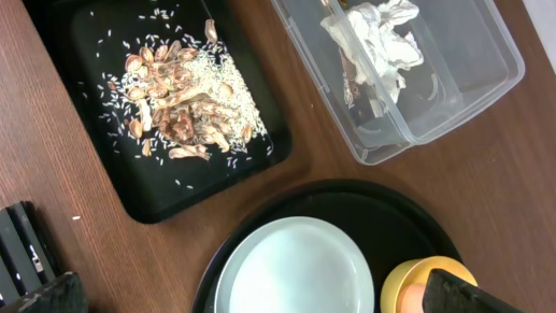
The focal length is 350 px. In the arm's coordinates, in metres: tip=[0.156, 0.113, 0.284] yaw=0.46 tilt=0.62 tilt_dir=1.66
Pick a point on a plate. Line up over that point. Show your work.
Plate: at (288, 273)
Spot straight below the gripper: (187, 228)
Gap right in the image ≈ 0.116 m
Gap up in the image ≈ -0.051 m
Image right, in the arm's axes = (cos(yaw), sin(yaw)) = (cos(0.46), sin(0.46)) = (0.896, 0.444)
Image up, in the arm's axes = (-sin(yaw), cos(yaw)) = (-0.444, 0.896)
Move = gap right × image right + gap up × image up = 0.116 × (0.896, 0.444) + (-0.051) × (-0.444, 0.896) = (0.127, 0.006) m
New position = tip + move = (0.156, 0.113) + (0.127, 0.006) = (0.283, 0.119) m
Distance to move = √(0.127² + 0.006²) = 0.127 m
Lined up before the move (within 0.02 m)? 0.127 ≥ 0.02, so no
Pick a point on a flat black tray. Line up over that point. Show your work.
Flat black tray: at (74, 37)
Spot straight below the gripper: (187, 228)
Gap right in the image ≈ -0.126 m
Gap up in the image ≈ 0.199 m
Image right, in the arm's axes = (cos(yaw), sin(yaw)) = (cos(0.46), sin(0.46)) = (0.896, 0.444)
Image up, in the arm's axes = (-sin(yaw), cos(yaw)) = (-0.444, 0.896)
Move = gap right × image right + gap up × image up = -0.126 × (0.896, 0.444) + 0.199 × (-0.444, 0.896) = (-0.201, 0.122) m
New position = tip + move = (0.156, 0.113) + (-0.201, 0.122) = (-0.045, 0.235) m
Distance to move = √((-0.201)² + 0.122²) = 0.235 m
Lined up before the move (within 0.02 m)? 0.235 ≥ 0.02, so no
